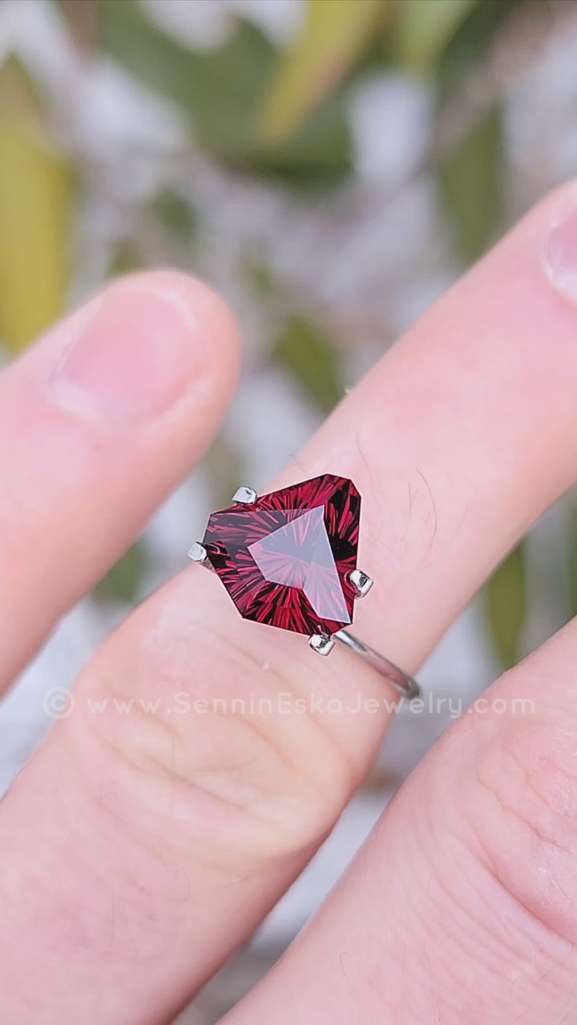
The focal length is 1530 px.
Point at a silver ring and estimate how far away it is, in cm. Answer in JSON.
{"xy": [298, 564], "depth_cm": 10.2}
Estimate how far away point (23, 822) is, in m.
0.113
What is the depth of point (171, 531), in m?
0.150
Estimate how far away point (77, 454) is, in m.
0.113
